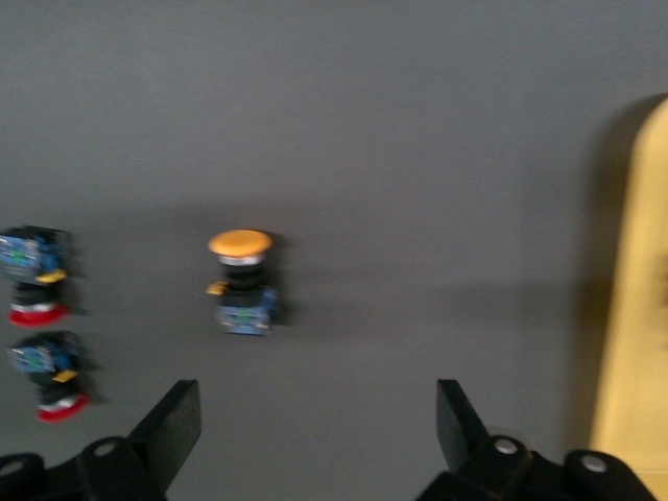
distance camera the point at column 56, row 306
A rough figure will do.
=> 35cm
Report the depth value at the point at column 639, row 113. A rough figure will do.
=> 25cm
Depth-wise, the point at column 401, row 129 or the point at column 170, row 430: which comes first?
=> The point at column 170, row 430
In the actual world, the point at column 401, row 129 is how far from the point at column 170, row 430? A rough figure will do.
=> 22cm
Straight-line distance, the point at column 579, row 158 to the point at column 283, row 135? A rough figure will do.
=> 20cm
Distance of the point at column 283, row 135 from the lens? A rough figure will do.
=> 28cm
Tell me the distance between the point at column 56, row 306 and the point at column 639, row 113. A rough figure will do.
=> 46cm
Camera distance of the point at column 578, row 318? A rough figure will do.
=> 30cm
